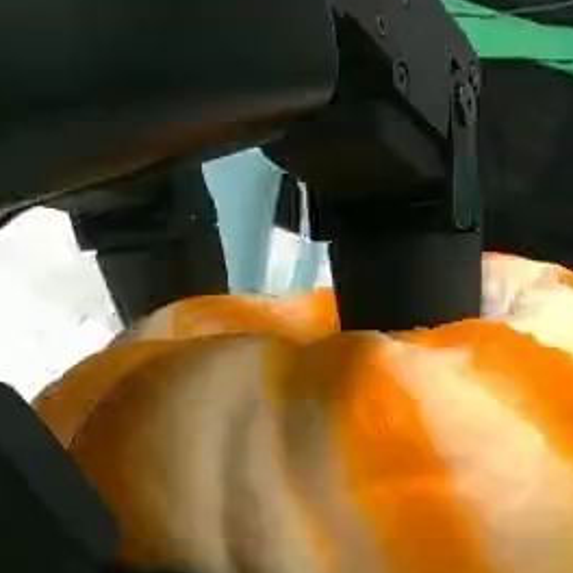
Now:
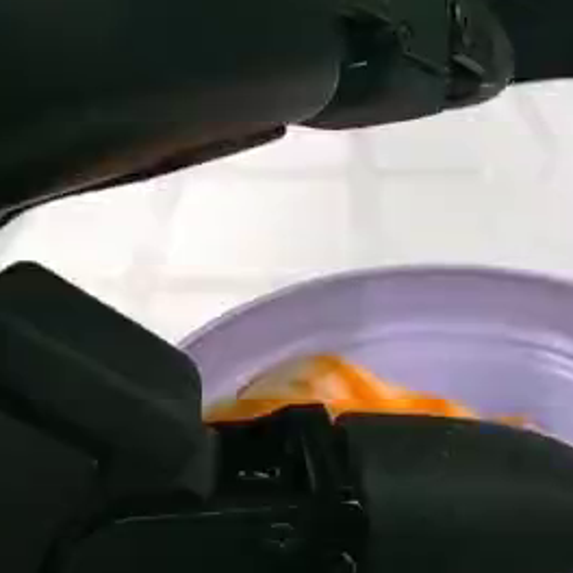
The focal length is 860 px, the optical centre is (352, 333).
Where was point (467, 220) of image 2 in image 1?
out of view
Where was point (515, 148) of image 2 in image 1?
out of view
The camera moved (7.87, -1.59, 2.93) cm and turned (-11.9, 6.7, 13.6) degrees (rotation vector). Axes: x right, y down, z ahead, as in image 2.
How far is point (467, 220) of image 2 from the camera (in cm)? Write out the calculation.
Match in image 1: out of view, so can't triangulate
Depth by eye ~ 37.5 cm
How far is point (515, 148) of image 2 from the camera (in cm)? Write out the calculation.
Match in image 1: out of view, so can't triangulate
Depth by eye ~ 43.1 cm
